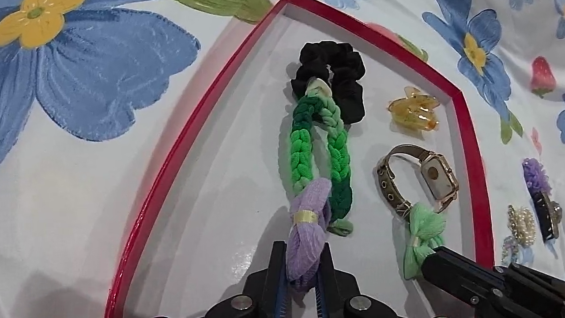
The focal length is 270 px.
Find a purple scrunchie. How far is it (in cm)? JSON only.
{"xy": [307, 236], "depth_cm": 10.5}
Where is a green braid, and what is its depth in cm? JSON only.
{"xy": [314, 103], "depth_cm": 15.7}
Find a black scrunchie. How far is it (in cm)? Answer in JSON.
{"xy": [344, 61], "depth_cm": 19.6}
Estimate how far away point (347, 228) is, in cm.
14.9
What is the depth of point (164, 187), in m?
0.10
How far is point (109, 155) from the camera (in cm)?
10.8
